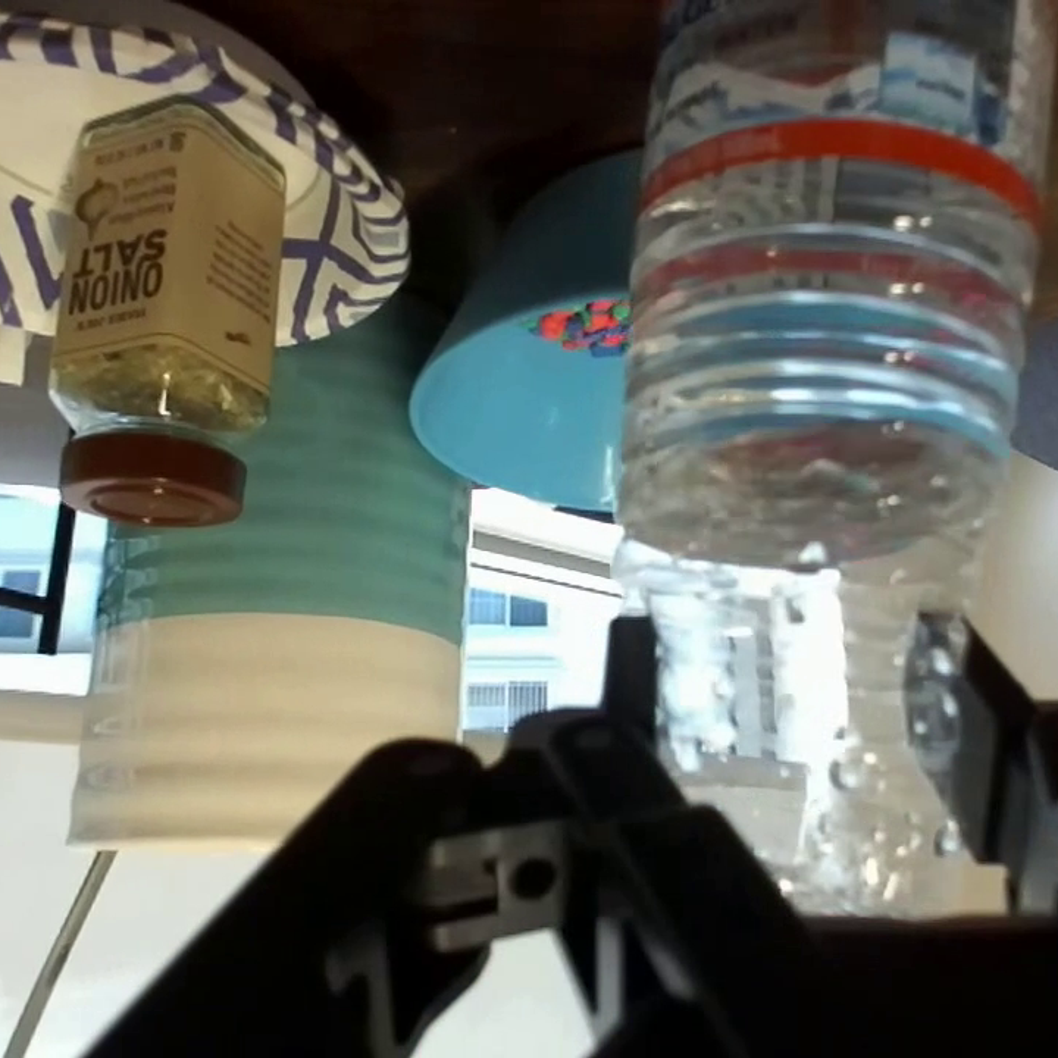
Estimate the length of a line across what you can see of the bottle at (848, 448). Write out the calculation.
Actual size ~ 5.5 cm
Edge pixels: (624, 429), (1005, 462)
Size in the image = sqrt((1005 - 624)**2 + (462 - 429)**2) = 382 px
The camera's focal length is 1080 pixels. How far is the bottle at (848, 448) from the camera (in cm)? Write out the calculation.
Depth = focal length * actual size / size in the image = 1080 * 5.5 / 382 = 15.5 cm
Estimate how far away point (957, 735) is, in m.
0.146
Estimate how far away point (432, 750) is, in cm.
11.9
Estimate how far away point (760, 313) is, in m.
0.152
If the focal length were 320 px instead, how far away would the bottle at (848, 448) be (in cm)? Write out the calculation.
Depth = focal length * actual size / size in the image = 320 * 5.5 / 382 = 4.6 cm
